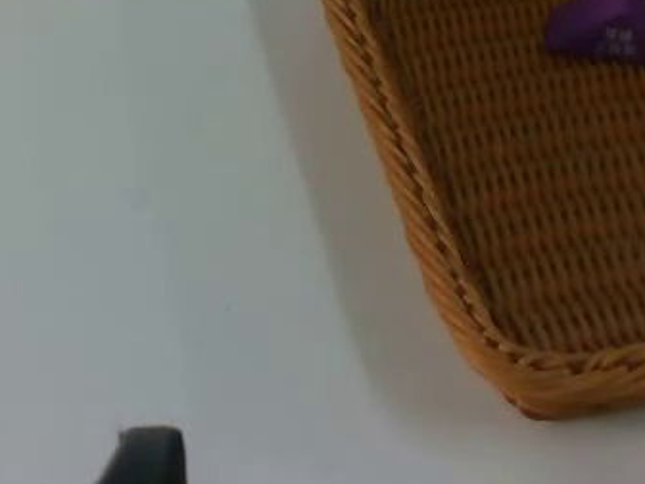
Q1. Between the point at (559, 250) and the block near (615, 24), how far is it? In cm, please. Round it. Answer in JSON.
A1. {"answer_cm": 12}

Q2. Which is closest to the camera between the basket near (400, 179) and the point at (592, 169)? Answer in JSON.
A2. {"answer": "basket near (400, 179)"}

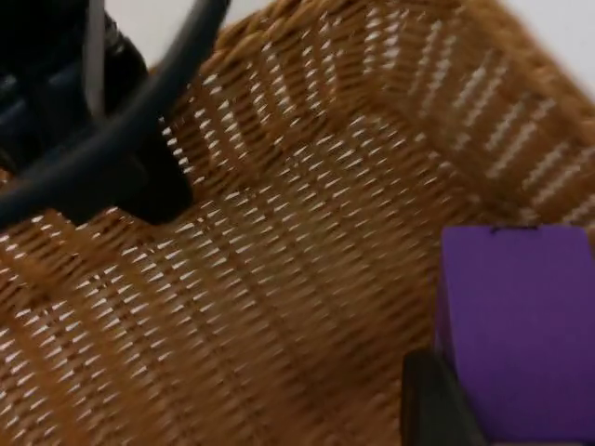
Q3. Between the point at (492, 407) and the point at (539, 393), how far is it? In cm, please. Round it. Answer in JSON.
A3. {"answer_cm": 1}

